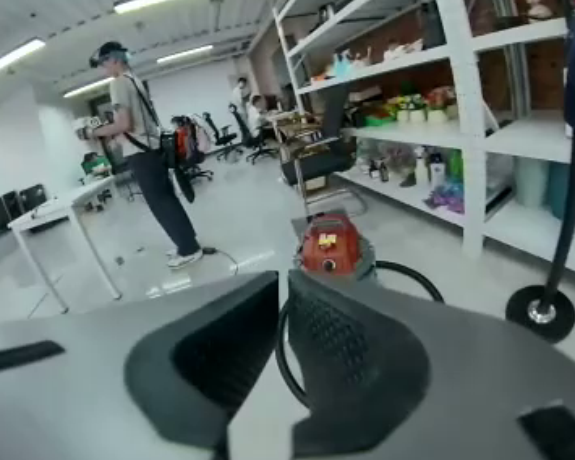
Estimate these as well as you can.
Q: Which sits closer to the camera, pixel (75, 52) or pixel (55, 125), in this frame?
A: Pixel (75, 52).
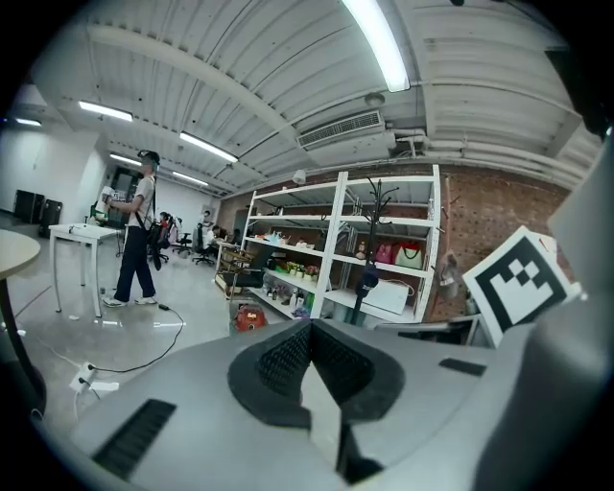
Q: Which sits closer to the camera, pixel (419, 312) or pixel (217, 284), in this frame?
A: Pixel (419, 312).
